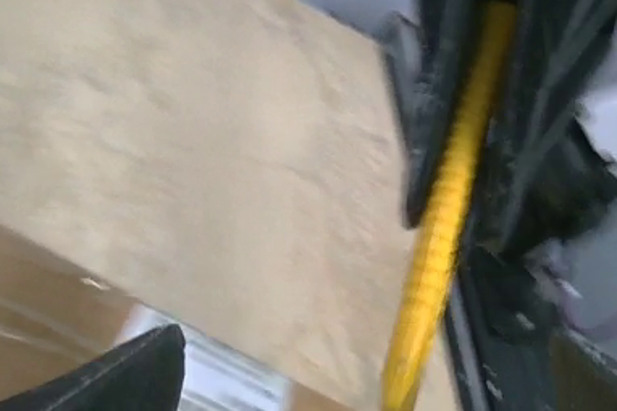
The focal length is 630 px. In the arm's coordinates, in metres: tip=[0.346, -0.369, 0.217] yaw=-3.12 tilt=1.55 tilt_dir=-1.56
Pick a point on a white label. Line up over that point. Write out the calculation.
White label: at (235, 402)
Where the gripper would land: (363, 342)
Offset right in the image: about 0.021 m (as if seen from straight overhead; perspective puts the point's pixel left of the landing spot)
Offset up in the image: about 0.043 m (as if seen from straight overhead; perspective puts the point's pixel below the landing spot)
Image right, in the arm's axes = (cos(yaw), sin(yaw)) = (cos(-3.12), sin(-3.12)) = (-1.000, -0.022)
Image up, in the arm's axes = (-sin(yaw), cos(yaw)) = (0.022, -1.000)
Move = offset right * image right + offset up * image up = 0.021 * (-1.000, -0.022) + 0.043 * (0.022, -1.000) = (-0.020, -0.043) m
New position = tip + move = (0.346, -0.369) + (-0.020, -0.043) = (0.326, -0.412) m
Distance to move = sqrt((-0.020)^2 + (-0.043)^2) = 0.047 m
Lined up already (within 0.02 m)? 0.047 >= 0.02, so no
